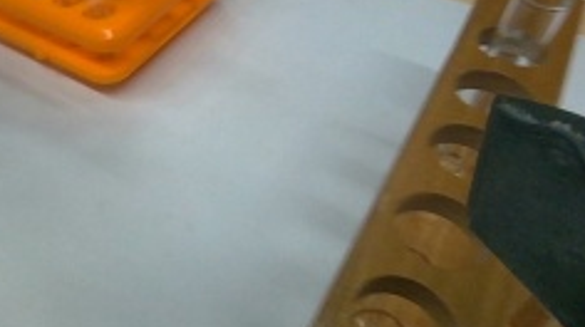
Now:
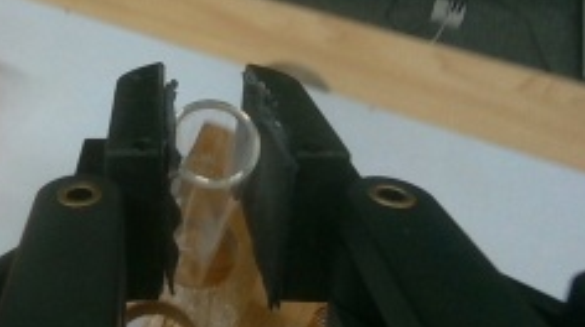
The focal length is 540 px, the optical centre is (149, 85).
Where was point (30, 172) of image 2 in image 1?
[278, 63]
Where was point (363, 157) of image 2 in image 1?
out of view
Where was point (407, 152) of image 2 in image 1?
out of view
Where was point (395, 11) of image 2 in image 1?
hidden
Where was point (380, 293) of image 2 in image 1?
on the gripper
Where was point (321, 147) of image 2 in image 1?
on the gripper
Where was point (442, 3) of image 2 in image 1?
out of view
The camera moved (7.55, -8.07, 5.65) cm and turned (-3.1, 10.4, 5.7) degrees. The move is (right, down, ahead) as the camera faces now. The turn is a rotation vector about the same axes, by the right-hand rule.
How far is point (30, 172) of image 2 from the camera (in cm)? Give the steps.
Match in image 1: (278, 63)
Lens distortion: small
Without the rotation = (278, 63) rotated by (3.1, -10.4, -5.7) degrees = (174, 27)
Disparity in y = 27 - 172 = -145 px
Pixels from centre = 27 - 85 = -58 px
Depth = (focal length · move down - pixels from centre · move ahead) / disparity = (540 · (-8.07) - (-58) · 5.65) / (-145) = (-4357.8 - (-327.7)) / (-145) = -4030.1 / (-145) = 27.8 cm
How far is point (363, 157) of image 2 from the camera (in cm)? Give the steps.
Match in image 1: out of view, so can't triangulate
Depth ≈ 27.6 cm
